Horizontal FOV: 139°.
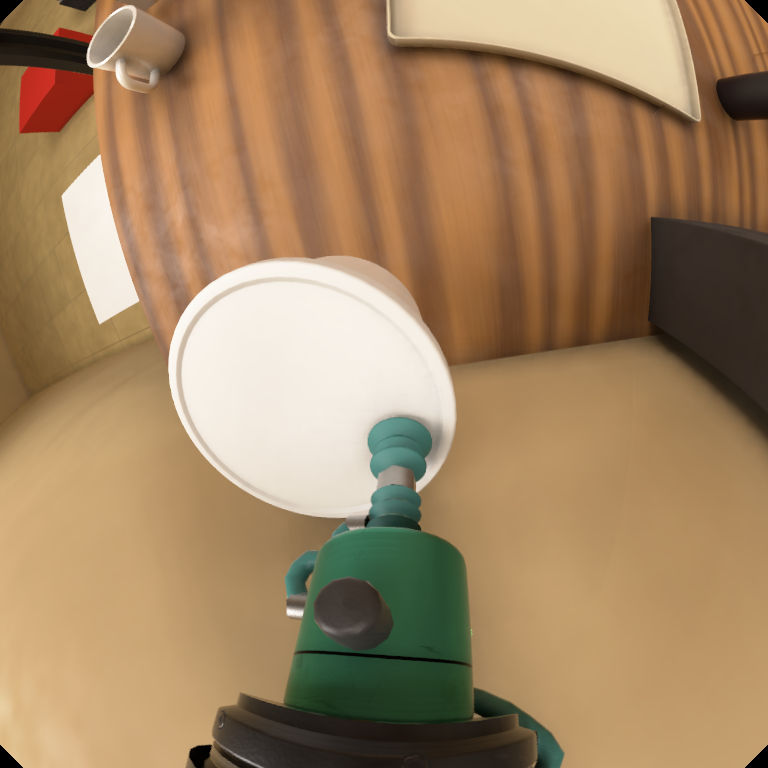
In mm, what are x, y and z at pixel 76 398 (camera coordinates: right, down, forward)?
(-1034, 49, 710)

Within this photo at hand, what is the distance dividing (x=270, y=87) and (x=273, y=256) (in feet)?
0.580

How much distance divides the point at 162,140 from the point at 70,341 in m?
2.006

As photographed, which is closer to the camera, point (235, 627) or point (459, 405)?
point (235, 627)

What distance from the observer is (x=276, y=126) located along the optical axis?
213 millimetres

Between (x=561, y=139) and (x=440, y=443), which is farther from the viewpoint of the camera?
(x=561, y=139)

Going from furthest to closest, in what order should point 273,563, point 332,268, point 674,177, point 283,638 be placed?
point 674,177 > point 273,563 > point 283,638 > point 332,268

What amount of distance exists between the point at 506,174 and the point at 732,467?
29.5cm

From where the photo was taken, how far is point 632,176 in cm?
19.9

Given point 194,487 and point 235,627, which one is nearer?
point 235,627

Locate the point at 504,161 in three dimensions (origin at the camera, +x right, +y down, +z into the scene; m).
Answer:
(0.106, -0.196, 0.218)

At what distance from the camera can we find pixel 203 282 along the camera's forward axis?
11.63 inches

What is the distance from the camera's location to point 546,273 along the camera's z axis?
26.6cm

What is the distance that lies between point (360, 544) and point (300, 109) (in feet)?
1.063

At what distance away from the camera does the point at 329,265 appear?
0.093 metres

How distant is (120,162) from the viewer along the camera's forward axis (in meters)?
0.216

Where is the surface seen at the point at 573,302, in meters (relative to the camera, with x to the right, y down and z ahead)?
(0.193, -0.083, 0.277)

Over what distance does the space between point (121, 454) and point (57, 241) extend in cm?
181.4

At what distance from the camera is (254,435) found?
0.129m

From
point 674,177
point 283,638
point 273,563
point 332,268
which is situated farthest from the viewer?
point 674,177

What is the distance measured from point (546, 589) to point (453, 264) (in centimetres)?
26.1

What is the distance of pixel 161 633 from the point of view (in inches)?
4.57

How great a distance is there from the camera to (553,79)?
164mm
